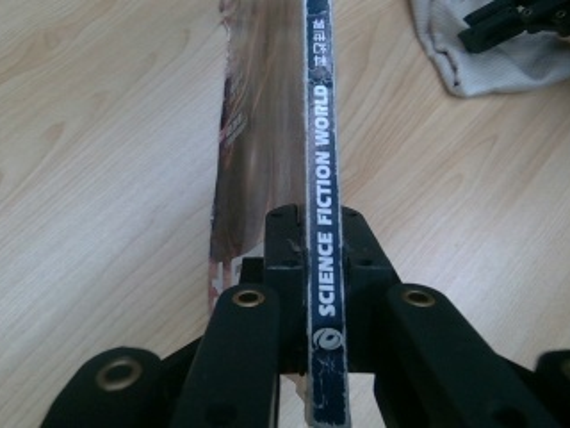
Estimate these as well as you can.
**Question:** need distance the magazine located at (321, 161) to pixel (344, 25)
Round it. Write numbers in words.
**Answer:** Eleven inches.

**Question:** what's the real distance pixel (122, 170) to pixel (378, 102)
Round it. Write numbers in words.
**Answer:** Eight inches.

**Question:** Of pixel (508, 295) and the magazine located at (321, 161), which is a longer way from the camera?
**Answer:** Pixel (508, 295).

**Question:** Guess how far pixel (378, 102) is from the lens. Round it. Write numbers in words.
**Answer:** Twelve inches.

